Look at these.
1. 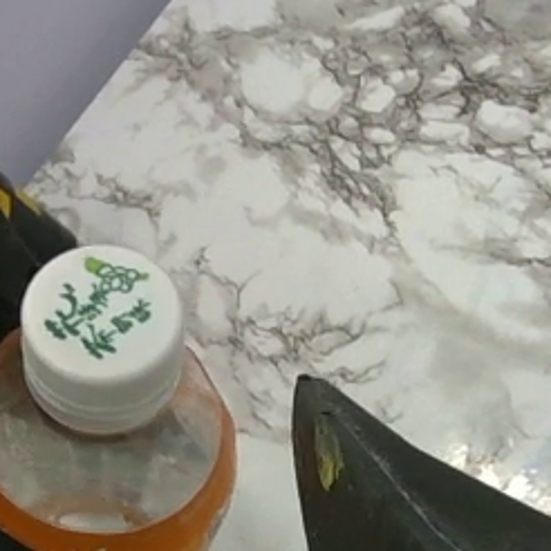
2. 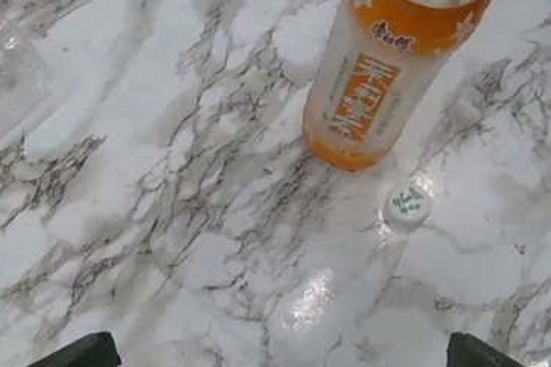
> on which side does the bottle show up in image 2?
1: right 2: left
1
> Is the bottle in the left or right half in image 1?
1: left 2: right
1
